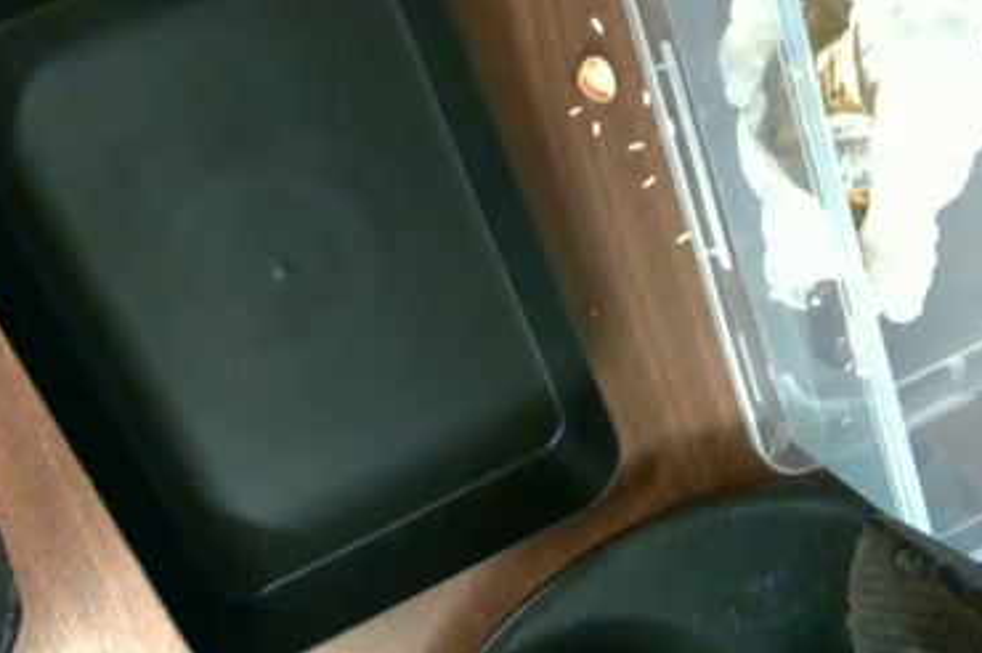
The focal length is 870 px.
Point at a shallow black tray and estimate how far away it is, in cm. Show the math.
Position in the image: (181, 102)
Endpoints: (23, 360), (509, 166)
Size in pixels = √((509 - 23)² + (360 - 166)²) = 523 px
Physical size ≈ 19.8 cm
Distance from the camera = focal length · physical size / size in pixels = 870 · 19.8 / 523 = 32.9 cm
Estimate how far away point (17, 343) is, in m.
0.310
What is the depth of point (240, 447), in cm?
35.6
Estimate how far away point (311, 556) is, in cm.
37.1
